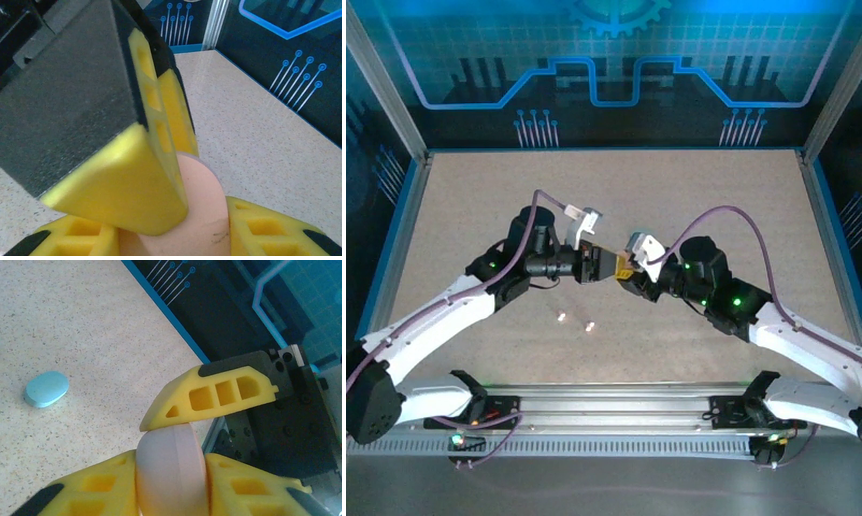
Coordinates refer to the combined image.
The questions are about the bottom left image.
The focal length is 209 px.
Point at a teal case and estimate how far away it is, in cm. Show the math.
Position in the image: (46, 388)
Opposite edges: (37, 376), (55, 402)
Apparent size = √((55 - 37)² + (402 - 376)²) = 32 px
Physical size ≈ 4.3 cm
Depth = focal length · physical size / apparent size = 209 · 4.3 / 32 = 28.1 cm
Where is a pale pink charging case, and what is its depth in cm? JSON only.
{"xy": [171, 468], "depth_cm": 7.0}
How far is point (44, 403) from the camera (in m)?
0.280
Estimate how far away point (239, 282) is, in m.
0.576
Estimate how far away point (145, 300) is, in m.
0.604
